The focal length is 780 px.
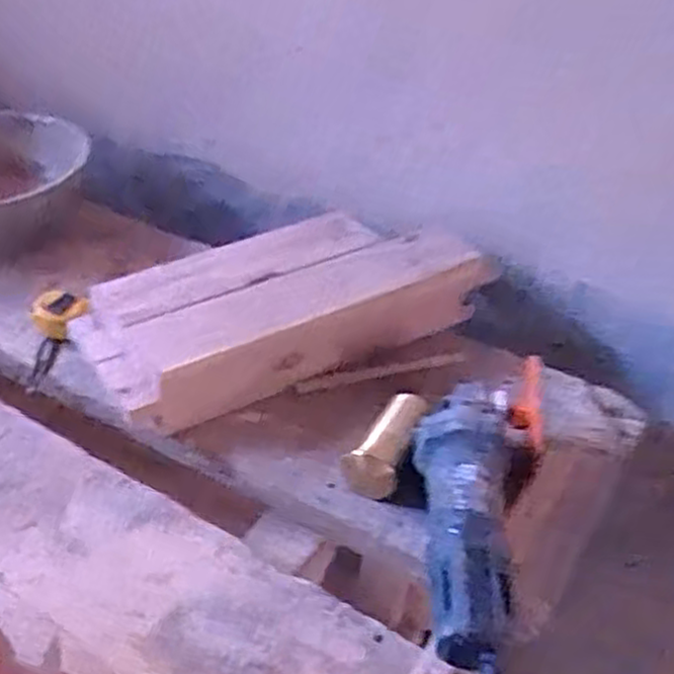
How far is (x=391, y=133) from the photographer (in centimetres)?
97.6

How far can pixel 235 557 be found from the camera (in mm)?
617

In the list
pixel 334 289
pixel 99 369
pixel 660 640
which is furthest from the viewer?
pixel 660 640

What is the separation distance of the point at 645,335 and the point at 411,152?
0.33m

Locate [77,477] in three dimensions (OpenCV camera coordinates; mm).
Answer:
(-236, 125, 669)

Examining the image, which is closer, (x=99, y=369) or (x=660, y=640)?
(x=99, y=369)

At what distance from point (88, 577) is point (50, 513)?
0.08 meters

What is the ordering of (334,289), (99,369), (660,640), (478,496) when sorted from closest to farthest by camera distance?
(478,496) < (99,369) < (334,289) < (660,640)

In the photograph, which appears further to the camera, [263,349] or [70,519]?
[263,349]

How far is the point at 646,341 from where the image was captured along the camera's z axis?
0.94 metres

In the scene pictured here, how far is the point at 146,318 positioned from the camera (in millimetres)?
753

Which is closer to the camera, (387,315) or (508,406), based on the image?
(508,406)

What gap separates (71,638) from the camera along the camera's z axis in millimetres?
525

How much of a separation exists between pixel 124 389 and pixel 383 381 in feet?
0.90

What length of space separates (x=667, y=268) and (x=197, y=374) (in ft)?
1.63

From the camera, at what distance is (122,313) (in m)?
0.77

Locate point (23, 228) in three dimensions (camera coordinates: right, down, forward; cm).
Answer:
(-46.2, -16.2, 112.0)

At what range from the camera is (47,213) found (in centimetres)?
111.5

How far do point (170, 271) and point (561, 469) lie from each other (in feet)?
1.39

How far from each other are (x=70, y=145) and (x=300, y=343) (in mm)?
567

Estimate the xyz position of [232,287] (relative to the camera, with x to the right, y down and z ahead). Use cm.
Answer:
(-11.1, -4.9, 81.1)

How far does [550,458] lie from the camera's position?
72.8 centimetres

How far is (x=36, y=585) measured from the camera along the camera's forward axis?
56.2cm
